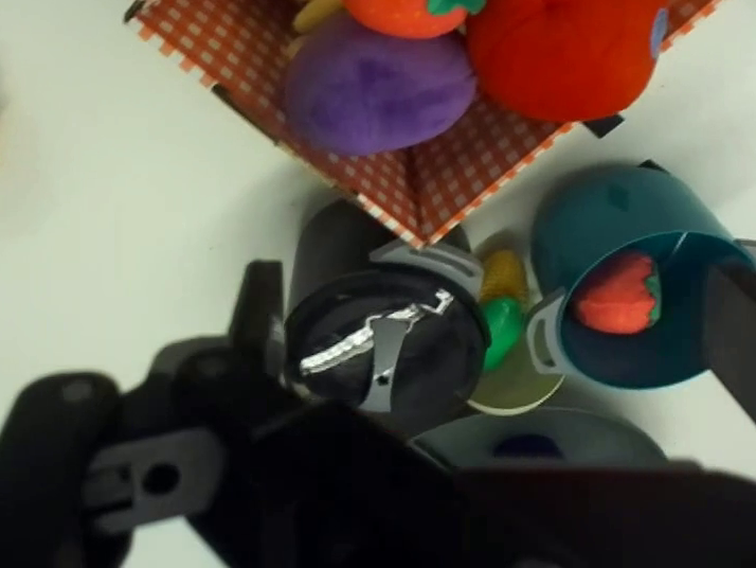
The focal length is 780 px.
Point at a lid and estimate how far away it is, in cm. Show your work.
Location: (389, 325)
Endpoints: (296, 306), (481, 371)
Size in the image = √((481 - 296)² + (371 - 306)²) = 196 px
Actual size ≈ 10.7 cm
Distance from the camera = focal length × actual size / size in the image = 780 × 10.7 / 196 = 42.6 cm
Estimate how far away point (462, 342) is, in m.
0.413
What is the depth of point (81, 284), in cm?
50.7
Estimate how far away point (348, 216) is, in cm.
43.9
